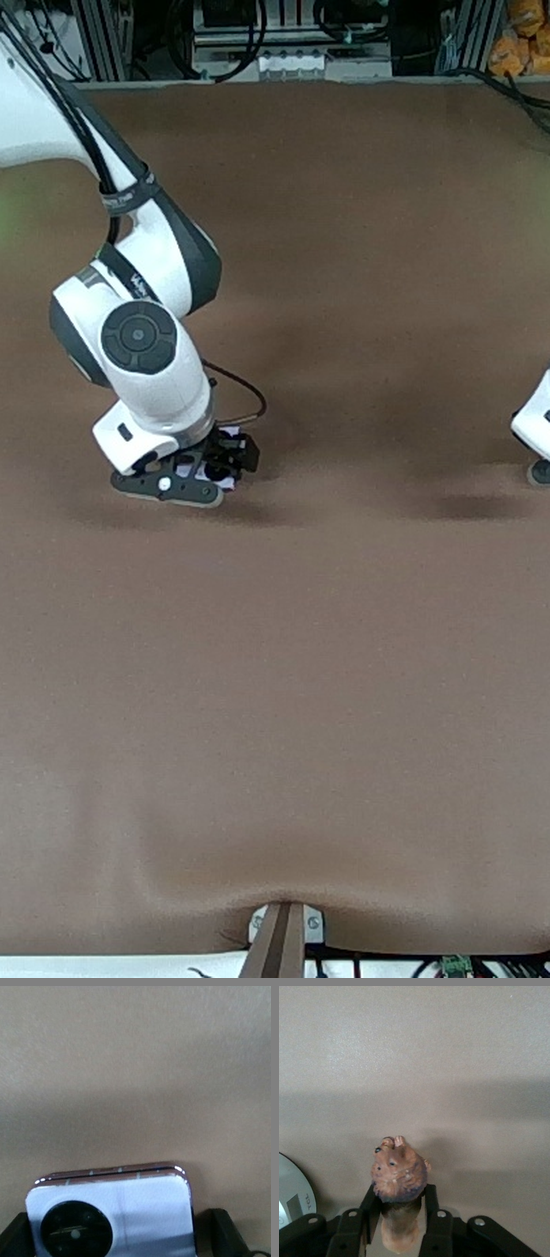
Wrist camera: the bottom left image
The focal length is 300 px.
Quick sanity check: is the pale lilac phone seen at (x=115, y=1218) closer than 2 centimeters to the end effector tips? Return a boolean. false
